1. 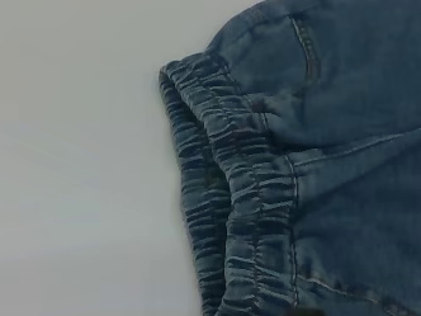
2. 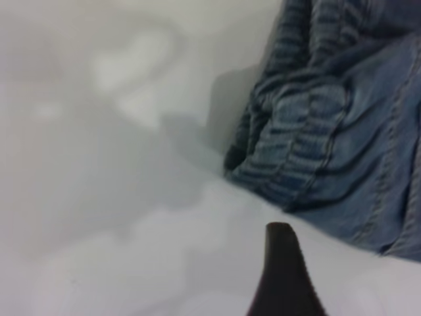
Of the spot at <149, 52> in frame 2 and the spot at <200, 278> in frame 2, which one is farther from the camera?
spot at <200, 278> in frame 2
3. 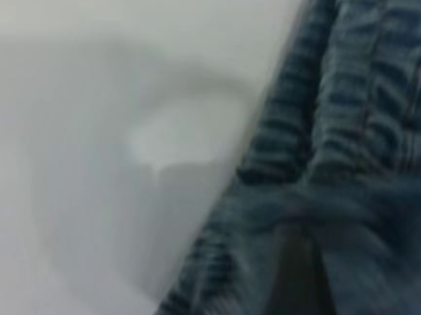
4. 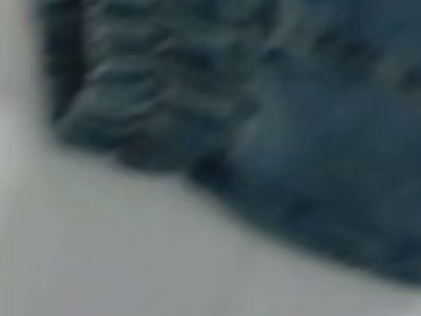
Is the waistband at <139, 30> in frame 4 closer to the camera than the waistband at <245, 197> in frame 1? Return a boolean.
true
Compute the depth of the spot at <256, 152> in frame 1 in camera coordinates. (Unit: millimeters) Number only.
517
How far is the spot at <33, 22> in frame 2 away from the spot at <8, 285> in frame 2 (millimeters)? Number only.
143
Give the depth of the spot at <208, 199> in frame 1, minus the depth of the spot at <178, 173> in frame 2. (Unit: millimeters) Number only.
243
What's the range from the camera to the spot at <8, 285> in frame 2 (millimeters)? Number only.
227
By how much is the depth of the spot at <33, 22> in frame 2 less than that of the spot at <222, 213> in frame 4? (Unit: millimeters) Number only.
91
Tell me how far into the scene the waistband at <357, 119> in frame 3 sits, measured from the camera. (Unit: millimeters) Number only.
226
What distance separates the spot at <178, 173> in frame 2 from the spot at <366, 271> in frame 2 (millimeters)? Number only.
182
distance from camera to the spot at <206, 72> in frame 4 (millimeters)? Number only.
290
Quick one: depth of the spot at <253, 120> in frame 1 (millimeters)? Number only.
532
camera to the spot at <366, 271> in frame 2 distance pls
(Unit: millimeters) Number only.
328
